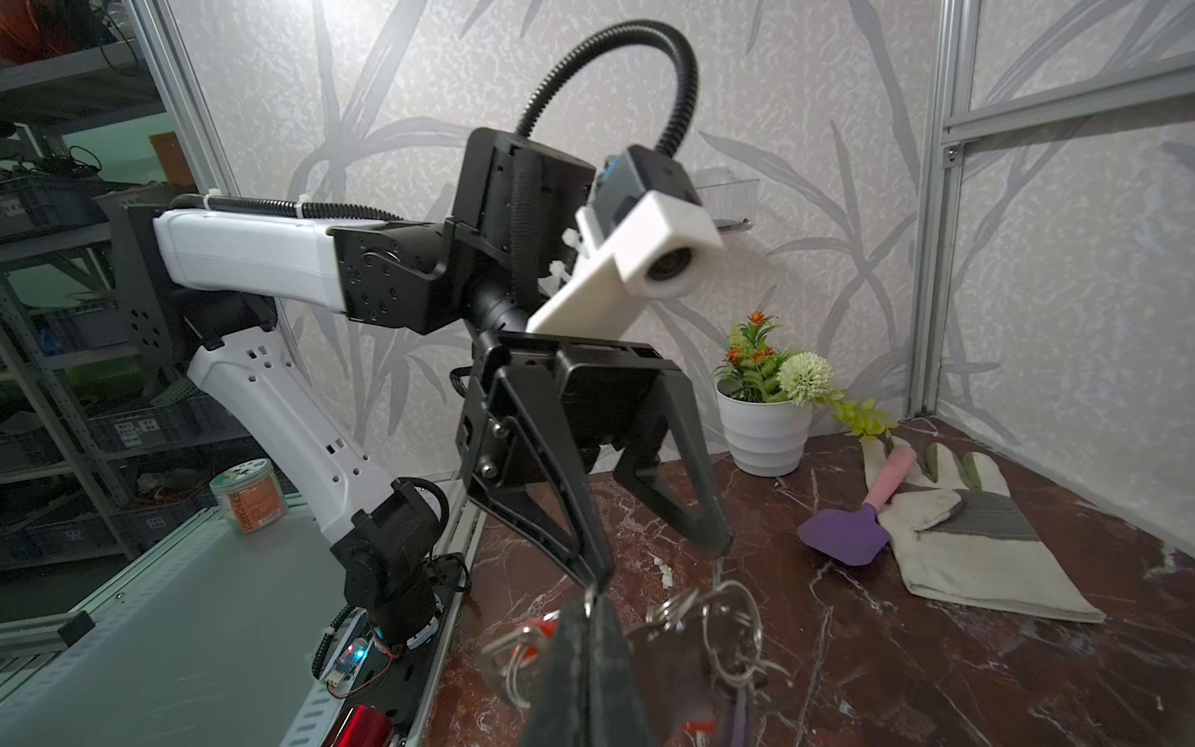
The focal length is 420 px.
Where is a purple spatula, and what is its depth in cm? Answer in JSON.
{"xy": [848, 535], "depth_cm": 45.6}
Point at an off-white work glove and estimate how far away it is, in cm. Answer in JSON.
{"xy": [973, 556], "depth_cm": 41.7}
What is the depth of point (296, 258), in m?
0.273
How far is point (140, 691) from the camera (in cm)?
44.4
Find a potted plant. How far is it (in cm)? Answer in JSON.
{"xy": [773, 385], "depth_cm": 55.1}
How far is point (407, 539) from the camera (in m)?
0.399
